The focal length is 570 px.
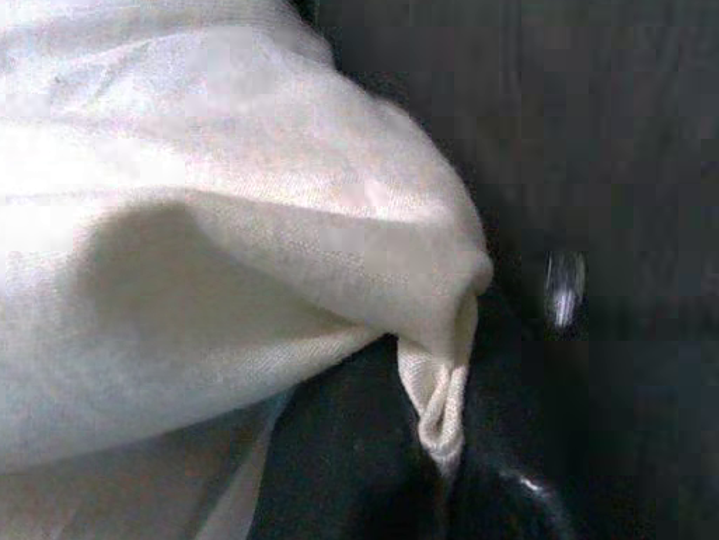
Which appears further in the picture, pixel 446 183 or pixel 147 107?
pixel 147 107

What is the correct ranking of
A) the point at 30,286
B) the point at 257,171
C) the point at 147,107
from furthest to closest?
the point at 147,107 > the point at 257,171 > the point at 30,286

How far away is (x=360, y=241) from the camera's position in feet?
0.208

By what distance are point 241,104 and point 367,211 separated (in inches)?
1.56

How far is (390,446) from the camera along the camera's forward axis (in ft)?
0.199

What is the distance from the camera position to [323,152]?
0.085 metres

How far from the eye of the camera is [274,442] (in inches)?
2.52

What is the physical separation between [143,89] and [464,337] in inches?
3.27

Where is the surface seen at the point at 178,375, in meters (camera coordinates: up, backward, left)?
(-0.011, -0.062, 0.019)

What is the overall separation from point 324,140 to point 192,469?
0.170ft

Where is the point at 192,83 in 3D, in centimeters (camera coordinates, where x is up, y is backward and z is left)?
(3.6, -11.1, 3.2)

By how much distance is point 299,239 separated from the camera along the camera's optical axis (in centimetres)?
6.1

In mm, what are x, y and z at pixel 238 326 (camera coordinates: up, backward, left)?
(-6, -63, 13)

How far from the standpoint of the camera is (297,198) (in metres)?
0.075

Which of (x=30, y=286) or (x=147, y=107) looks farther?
(x=147, y=107)

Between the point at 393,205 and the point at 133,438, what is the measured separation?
4.3 centimetres

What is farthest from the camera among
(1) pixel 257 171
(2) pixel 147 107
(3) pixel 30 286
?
(2) pixel 147 107

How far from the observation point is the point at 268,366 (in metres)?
0.065

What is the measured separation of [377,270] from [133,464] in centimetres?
4.4

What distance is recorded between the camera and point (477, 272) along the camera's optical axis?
68mm

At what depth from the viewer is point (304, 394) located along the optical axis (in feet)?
0.219

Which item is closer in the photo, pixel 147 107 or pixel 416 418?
pixel 416 418
